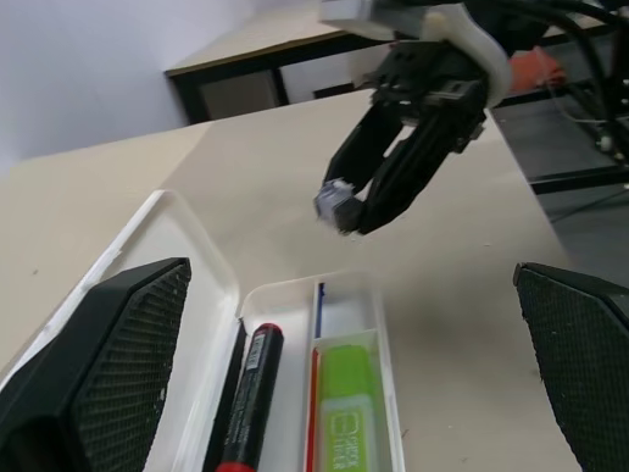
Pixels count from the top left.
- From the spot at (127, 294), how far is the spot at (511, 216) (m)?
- The Euclidean distance from the spot at (127, 294) to the spot at (511, 216) measures 0.316m.
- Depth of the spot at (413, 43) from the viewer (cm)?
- Seen from the camera, the spot at (413, 43) lies at a depth of 24.7cm.
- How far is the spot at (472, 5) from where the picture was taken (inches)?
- Looking through the camera, the spot at (472, 5) is about 8.7in away.
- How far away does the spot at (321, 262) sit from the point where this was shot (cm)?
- The spot at (321, 262) appears at a camera distance of 34.3cm.
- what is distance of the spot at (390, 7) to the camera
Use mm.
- Relative to the camera, the spot at (390, 7) sits at a depth of 209mm.
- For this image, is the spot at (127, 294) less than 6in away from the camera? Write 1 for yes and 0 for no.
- 1
